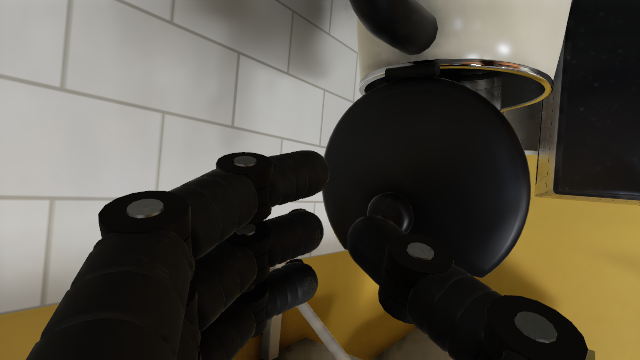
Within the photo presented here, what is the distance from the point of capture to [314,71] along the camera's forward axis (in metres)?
0.479

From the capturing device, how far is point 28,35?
23.9cm

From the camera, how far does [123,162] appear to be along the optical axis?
292 millimetres

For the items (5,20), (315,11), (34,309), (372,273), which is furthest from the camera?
(315,11)

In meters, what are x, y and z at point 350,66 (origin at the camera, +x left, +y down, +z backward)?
(-0.045, -0.169, -0.548)

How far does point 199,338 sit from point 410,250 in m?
0.063

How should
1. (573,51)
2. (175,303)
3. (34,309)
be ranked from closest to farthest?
(175,303)
(34,309)
(573,51)

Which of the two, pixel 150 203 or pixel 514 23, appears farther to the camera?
pixel 514 23

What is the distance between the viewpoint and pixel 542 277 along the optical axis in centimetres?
98.3

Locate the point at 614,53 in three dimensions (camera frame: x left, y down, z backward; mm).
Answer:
(-264, -113, -329)

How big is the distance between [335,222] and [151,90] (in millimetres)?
197

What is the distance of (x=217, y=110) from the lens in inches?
14.21

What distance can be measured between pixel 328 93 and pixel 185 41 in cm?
22.2

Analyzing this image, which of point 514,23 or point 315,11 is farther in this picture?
point 315,11

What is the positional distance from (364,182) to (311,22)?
330 millimetres

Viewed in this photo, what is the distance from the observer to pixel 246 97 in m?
0.390

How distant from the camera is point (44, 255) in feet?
0.831

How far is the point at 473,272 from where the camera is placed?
0.598 ft

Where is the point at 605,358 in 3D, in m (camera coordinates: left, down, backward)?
(-0.697, 0.436, -0.896)

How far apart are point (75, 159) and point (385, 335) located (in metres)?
0.624

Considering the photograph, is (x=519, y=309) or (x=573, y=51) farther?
(x=573, y=51)

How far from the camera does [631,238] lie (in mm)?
880

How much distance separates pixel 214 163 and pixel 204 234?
0.291 m
